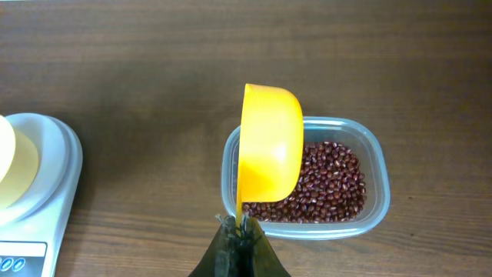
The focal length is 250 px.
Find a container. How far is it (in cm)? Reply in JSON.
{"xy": [332, 129], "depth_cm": 26.9}
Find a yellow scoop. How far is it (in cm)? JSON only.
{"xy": [272, 125], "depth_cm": 11.0}
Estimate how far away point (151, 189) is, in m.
0.323
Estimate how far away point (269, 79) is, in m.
0.380
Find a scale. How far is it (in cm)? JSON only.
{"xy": [34, 218], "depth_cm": 29.1}
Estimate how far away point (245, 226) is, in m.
0.083
